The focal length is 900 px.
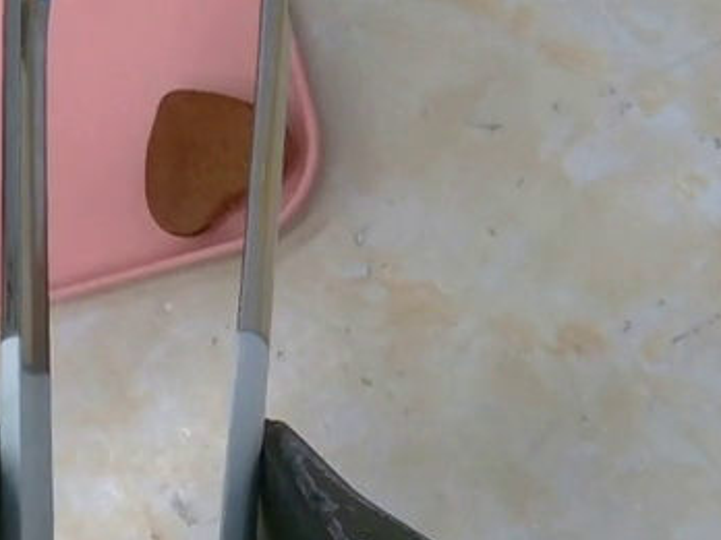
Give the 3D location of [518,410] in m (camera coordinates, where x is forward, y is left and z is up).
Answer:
(0.289, -0.047, -0.043)

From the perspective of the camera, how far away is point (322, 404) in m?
0.29

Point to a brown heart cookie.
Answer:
(199, 158)

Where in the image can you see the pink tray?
(110, 3)

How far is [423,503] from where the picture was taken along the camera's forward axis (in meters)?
0.29

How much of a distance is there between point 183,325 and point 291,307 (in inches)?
1.44

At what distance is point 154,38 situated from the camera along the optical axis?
1.003 feet

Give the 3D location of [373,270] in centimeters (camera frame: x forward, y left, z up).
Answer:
(29.6, -0.3, 0.0)

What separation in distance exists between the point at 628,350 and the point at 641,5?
0.11 meters

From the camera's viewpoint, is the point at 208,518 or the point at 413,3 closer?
the point at 208,518

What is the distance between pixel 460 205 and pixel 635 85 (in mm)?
63

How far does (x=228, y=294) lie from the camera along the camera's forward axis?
0.30 m

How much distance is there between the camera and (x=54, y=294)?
28.8 cm

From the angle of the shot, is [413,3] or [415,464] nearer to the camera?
[415,464]

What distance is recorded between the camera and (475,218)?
297mm

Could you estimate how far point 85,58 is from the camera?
1.005 feet

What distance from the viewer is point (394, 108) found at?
30.3cm

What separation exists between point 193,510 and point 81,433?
0.05m
